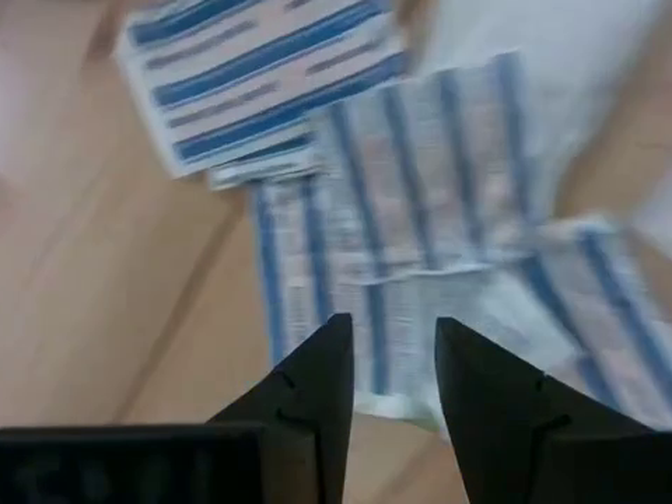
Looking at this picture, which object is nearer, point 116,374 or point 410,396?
point 410,396

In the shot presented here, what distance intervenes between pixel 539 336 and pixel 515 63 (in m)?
0.083

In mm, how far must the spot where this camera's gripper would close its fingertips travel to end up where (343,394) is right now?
24

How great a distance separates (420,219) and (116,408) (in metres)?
0.151

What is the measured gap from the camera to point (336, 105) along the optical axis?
14.3 centimetres

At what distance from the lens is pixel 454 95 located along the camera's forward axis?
5.24 inches

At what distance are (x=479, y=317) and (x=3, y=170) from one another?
187 mm

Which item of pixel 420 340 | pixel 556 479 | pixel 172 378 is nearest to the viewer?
pixel 556 479

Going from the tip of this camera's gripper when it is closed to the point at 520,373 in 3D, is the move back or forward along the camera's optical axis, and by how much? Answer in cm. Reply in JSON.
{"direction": "back", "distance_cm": 3.4}

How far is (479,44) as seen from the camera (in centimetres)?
12.8

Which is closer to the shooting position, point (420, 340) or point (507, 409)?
point (507, 409)

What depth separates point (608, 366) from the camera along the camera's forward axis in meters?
0.141

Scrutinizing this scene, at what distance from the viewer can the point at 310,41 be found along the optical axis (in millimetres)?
140

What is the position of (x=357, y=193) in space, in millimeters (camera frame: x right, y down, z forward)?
(7, -19, 148)

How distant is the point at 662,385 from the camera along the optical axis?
0.454 ft

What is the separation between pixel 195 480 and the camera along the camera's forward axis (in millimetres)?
37

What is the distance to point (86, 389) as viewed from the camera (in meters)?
0.196

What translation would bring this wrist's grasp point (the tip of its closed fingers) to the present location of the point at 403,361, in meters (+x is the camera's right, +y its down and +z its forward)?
(0.009, 0.018, 0.048)

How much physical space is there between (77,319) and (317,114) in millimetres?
131

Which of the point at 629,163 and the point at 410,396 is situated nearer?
the point at 629,163

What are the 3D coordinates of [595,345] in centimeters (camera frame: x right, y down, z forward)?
(8.3, 3.0, 14.0)

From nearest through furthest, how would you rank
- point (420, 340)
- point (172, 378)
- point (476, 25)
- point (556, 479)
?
point (556, 479) < point (476, 25) < point (420, 340) < point (172, 378)

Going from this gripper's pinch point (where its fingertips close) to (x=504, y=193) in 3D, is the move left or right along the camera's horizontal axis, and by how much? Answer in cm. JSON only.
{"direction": "right", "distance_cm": 3.7}

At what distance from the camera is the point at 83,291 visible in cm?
18.5

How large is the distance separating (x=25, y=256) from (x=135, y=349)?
0.191ft

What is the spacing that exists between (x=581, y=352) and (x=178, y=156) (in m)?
0.150

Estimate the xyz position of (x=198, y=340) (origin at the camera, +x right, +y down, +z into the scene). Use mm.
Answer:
(-53, 35, 177)
